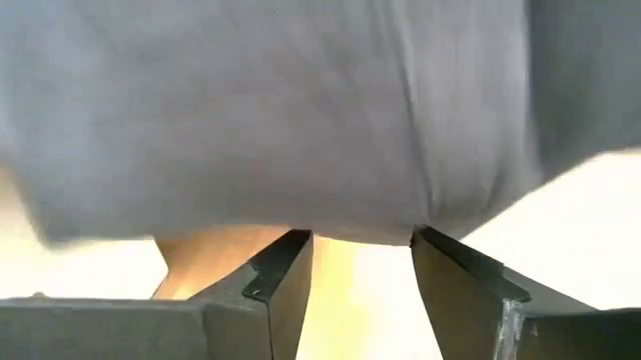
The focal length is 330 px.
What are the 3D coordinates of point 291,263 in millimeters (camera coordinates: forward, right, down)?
(76, -7, 19)

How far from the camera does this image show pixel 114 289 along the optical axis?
206 mm

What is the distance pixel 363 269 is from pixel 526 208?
0.651 ft

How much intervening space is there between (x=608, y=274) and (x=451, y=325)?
332 mm

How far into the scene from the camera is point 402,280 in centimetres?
28.9

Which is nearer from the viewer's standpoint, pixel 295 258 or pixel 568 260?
pixel 295 258

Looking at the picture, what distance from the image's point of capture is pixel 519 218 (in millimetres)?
339

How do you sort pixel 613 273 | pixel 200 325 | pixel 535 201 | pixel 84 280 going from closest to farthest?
pixel 200 325, pixel 84 280, pixel 613 273, pixel 535 201

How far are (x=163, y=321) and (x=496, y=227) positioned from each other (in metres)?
0.35

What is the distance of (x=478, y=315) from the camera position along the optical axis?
6.4 centimetres

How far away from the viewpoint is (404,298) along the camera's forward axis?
0.28 meters

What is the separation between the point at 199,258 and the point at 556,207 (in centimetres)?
37.5

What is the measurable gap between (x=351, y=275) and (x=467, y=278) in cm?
23.1

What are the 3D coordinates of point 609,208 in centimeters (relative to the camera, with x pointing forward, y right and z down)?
(35.5, 31.7, 2.7)

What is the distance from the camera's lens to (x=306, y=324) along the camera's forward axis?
26.3 cm

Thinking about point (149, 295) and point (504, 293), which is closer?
point (504, 293)

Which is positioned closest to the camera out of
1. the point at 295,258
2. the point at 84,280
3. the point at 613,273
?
the point at 295,258

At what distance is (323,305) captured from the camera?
0.27 meters

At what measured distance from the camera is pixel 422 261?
0.09 meters

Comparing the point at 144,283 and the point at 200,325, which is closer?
the point at 200,325

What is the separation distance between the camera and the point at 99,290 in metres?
0.19

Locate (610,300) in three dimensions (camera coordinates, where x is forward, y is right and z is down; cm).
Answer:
(28.5, 25.4, 10.4)

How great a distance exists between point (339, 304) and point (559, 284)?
0.665ft
